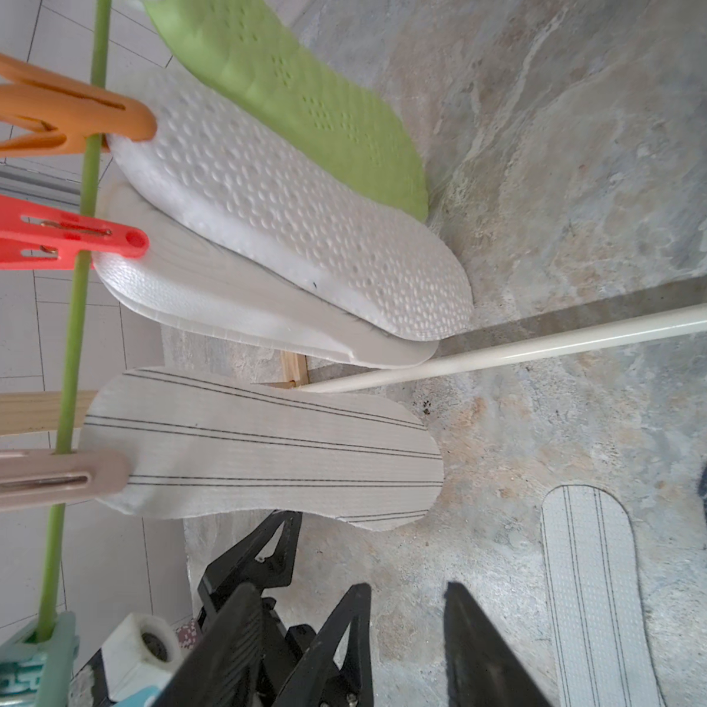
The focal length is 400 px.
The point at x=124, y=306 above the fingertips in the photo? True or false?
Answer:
True.
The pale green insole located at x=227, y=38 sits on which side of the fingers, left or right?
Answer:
Left!
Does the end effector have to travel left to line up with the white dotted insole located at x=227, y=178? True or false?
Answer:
true
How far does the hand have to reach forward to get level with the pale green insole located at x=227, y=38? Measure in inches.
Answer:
5.4 in or so.
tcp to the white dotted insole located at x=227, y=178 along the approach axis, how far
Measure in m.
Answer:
Approximately 0.103 m.
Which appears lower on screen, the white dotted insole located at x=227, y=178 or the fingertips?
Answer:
The fingertips are lower in the photo.
